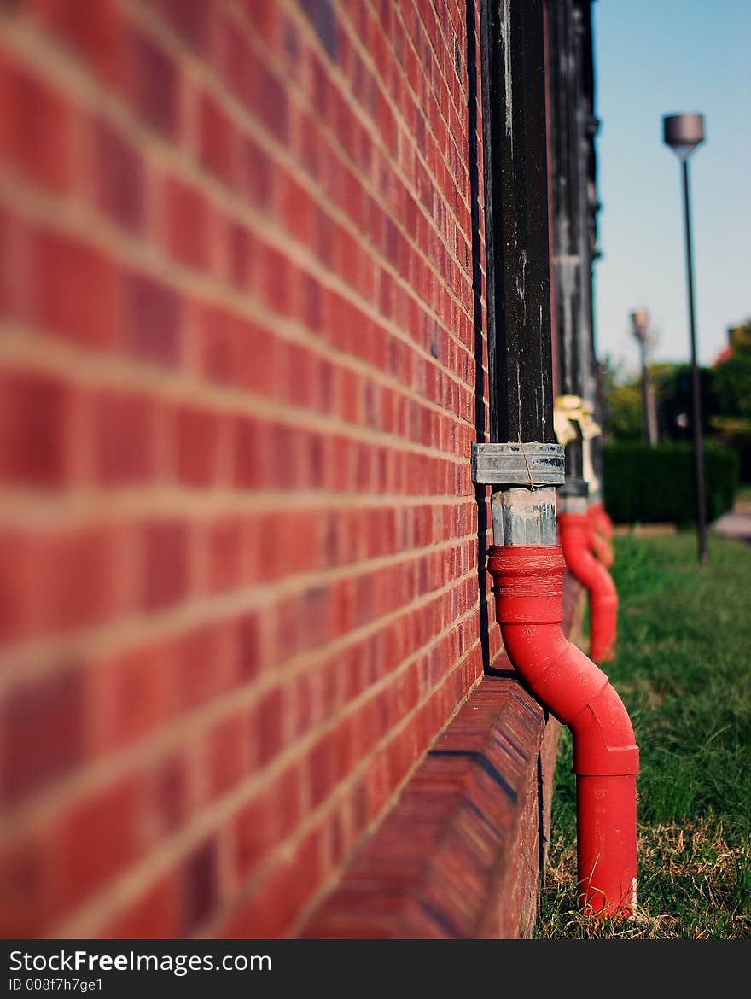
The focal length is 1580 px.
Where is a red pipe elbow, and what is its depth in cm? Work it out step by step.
Pixel: (581, 715)
Endpoints: (521, 547), (632, 913)
Size in pixels = sqrt((632 - 521)^2 + (913 - 547)^2) = 382 px
True size ≈ 68.8 cm
Depth = focal length * true size / size in pixels = 1580 * 68.8 / 382 = 284.6 cm
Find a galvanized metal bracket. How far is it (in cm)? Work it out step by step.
Pixel: (517, 464)
Endpoints: (471, 464), (563, 464)
Size in pixels = 563 - 471 = 92 px
True size ≈ 16.5 cm
Depth = focal length * true size / size in pixels = 1580 * 16.5 / 92 = 283.4 cm
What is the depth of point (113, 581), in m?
1.57
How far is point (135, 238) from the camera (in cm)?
159.8
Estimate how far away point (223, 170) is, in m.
1.73
